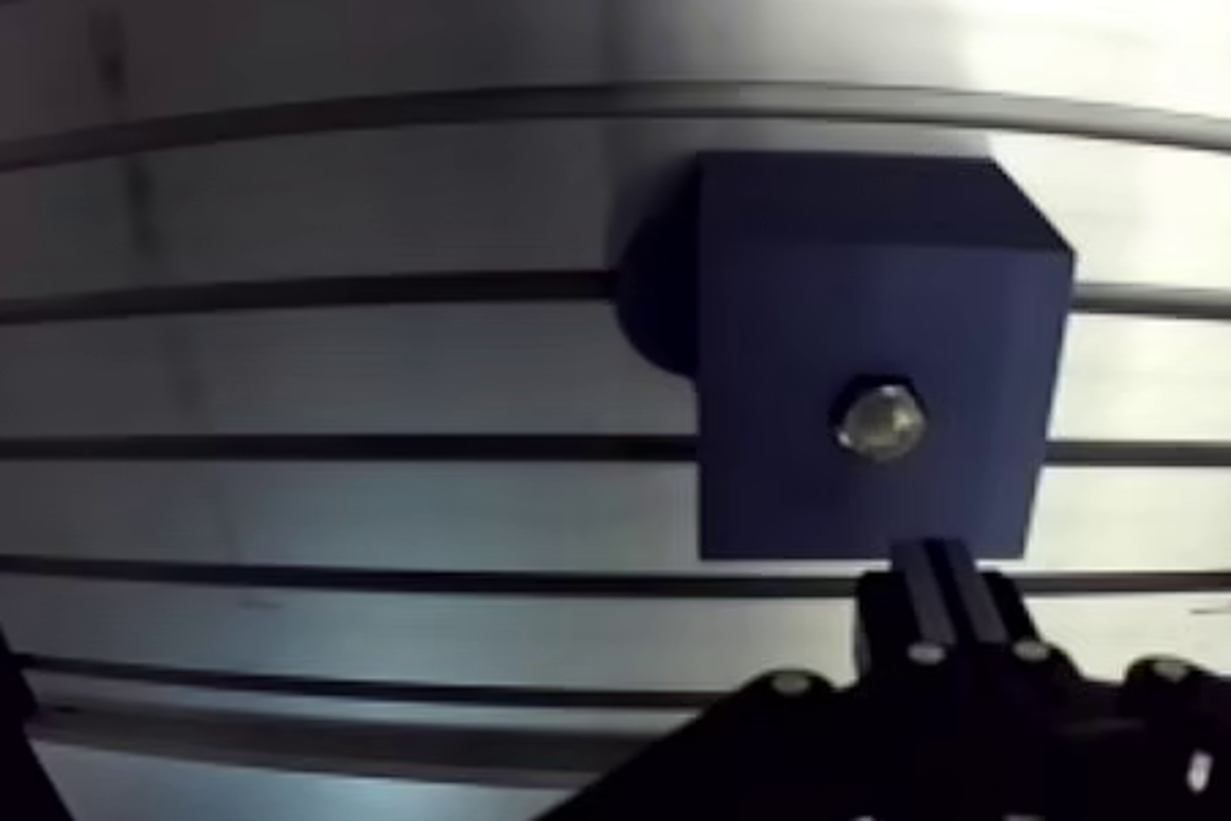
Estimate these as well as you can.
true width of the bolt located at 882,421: 2 cm
